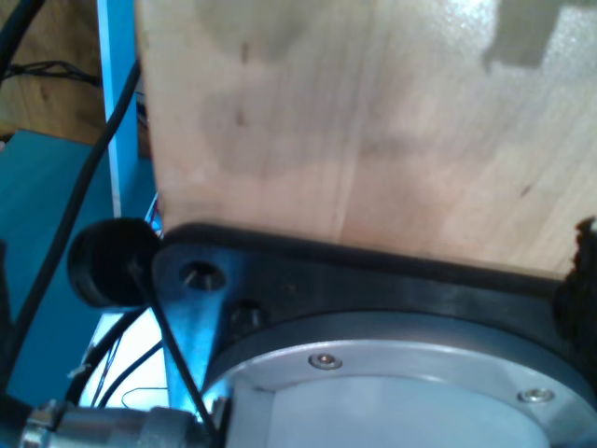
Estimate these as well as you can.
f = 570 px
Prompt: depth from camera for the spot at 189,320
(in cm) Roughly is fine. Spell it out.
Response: Sixteen centimetres

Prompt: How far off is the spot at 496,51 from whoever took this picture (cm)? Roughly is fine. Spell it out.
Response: Ten centimetres

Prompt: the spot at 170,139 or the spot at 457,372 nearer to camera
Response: The spot at 170,139

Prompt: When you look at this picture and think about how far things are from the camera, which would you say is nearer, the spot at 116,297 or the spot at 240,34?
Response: The spot at 240,34

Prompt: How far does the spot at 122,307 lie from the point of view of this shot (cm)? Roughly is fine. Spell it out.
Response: Fifteen centimetres

